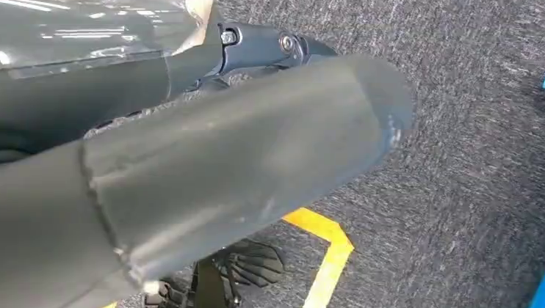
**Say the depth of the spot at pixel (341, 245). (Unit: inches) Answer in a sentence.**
The distance between the lens and the spot at pixel (341, 245) is 8.4 inches.

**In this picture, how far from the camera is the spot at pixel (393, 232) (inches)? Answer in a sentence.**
From where the picture was taken, the spot at pixel (393, 232) is about 8.2 inches away.

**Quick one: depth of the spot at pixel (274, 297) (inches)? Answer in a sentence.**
The depth of the spot at pixel (274, 297) is 8.8 inches.

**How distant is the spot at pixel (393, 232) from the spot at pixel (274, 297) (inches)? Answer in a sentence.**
As the crow flies, the spot at pixel (274, 297) to the spot at pixel (393, 232) is 3.7 inches.

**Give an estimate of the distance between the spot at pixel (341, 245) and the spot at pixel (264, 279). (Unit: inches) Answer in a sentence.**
Taking depth into account, the spot at pixel (341, 245) and the spot at pixel (264, 279) are 2.4 inches apart.

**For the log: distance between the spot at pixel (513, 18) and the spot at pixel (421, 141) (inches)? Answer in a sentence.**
The distance from the spot at pixel (513, 18) to the spot at pixel (421, 141) is 3.6 inches.

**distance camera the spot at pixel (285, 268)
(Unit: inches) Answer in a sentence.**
From the viewpoint of this photo, the spot at pixel (285, 268) is 8.6 inches away.

